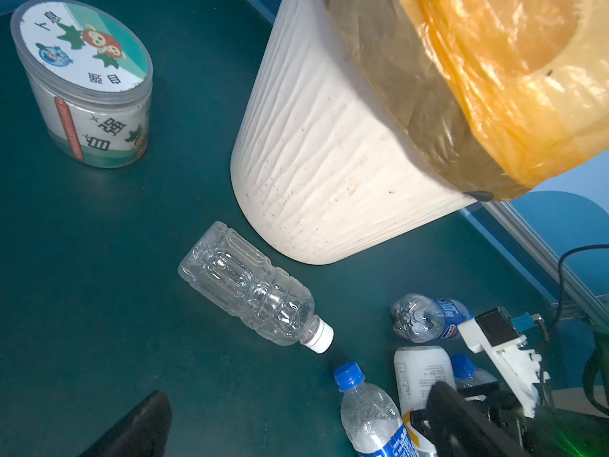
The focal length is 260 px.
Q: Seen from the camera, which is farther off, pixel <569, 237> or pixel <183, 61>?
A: pixel <569, 237>
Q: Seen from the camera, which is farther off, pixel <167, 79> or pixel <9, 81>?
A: pixel <167, 79>
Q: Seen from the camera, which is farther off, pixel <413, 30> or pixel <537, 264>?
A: pixel <537, 264>
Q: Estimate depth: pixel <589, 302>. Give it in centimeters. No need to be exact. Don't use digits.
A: sixty-one centimetres
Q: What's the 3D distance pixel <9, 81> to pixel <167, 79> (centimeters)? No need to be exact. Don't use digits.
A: fourteen centimetres
